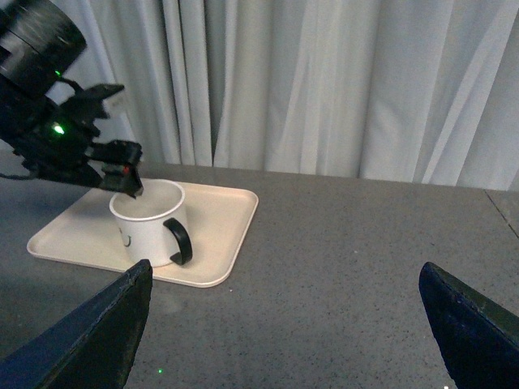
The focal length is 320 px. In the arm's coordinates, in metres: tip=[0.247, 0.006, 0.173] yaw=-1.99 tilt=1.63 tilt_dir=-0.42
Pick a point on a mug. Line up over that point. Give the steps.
Mug: pixel (145, 223)
Where the gripper would land: below the picture
Gap right in the picture ≈ -0.147 m
Gap up in the picture ≈ 0.247 m
Picture right, in the arm's axes = (cos(yaw), sin(yaw)) = (cos(-1.99), sin(-1.99)) = (-0.407, -0.913)
Picture up, in the arm's axes = (-sin(yaw), cos(yaw)) = (0.913, -0.407)
Move = gap right × picture right + gap up × picture up = -0.147 × (-0.407, -0.913) + 0.247 × (0.913, -0.407) = (0.285, 0.034) m
Target = tip + move = (0.247, 0.006) + (0.285, 0.034) = (0.532, 0.040) m
Length of the move = √(0.285² + 0.034²) = 0.287 m
Lined up already (within 0.02 m)? 0.287 ≥ 0.02, so no
